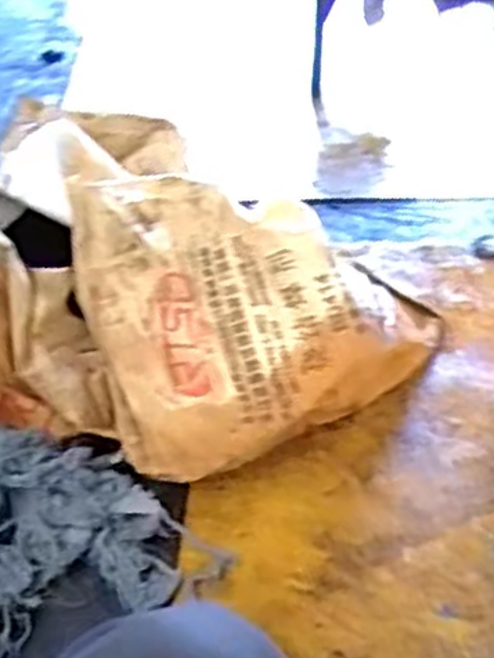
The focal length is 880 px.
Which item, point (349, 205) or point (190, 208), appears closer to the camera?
point (190, 208)

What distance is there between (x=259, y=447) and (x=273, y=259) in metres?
0.249

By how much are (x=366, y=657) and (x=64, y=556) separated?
38.6 centimetres

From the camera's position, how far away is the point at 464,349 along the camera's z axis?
1.337 meters

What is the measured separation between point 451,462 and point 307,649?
358 mm

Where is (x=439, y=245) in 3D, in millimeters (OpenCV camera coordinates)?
(336, -143, 1562)

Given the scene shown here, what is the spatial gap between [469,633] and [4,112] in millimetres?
1560

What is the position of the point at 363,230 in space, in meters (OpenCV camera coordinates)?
(0.208, -0.173, 1.601)

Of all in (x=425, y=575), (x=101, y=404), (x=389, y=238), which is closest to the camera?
(x=425, y=575)

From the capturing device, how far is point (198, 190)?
3.877 feet

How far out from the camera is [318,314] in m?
1.165

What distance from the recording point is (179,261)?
1.136 metres

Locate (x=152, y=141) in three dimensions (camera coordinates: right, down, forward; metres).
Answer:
(-0.152, -0.300, 1.490)

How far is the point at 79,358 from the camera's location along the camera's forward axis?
1141mm

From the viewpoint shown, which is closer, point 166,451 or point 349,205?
point 166,451

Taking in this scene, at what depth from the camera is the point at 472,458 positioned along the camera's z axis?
1.183 metres

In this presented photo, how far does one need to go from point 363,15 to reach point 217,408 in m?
1.235

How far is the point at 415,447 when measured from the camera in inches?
47.32

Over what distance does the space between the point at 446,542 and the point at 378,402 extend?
0.244 m

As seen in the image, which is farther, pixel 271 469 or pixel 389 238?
pixel 389 238

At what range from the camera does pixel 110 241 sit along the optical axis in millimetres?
1073

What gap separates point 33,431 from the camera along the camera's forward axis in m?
1.149

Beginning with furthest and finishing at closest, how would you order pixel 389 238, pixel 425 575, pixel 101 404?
1. pixel 389 238
2. pixel 101 404
3. pixel 425 575
